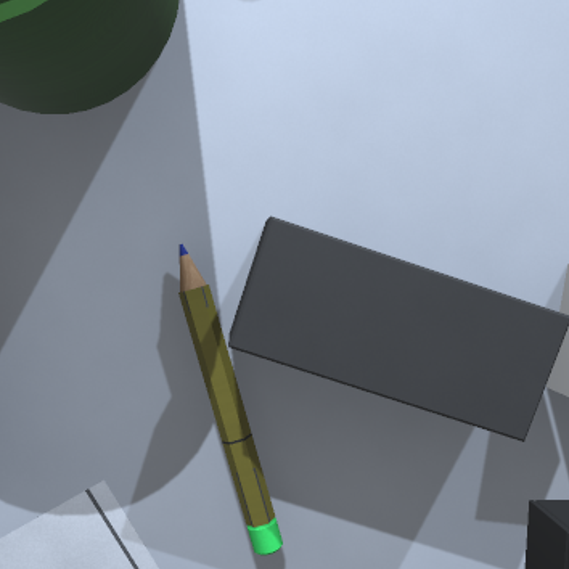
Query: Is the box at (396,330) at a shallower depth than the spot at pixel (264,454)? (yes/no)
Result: yes
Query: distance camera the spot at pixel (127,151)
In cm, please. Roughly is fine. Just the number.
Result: 22
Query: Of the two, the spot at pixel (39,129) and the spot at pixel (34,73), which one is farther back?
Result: spot at pixel (39,129)
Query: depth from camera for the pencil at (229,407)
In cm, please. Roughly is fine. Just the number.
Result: 21
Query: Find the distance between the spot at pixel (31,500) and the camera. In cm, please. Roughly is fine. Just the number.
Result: 22
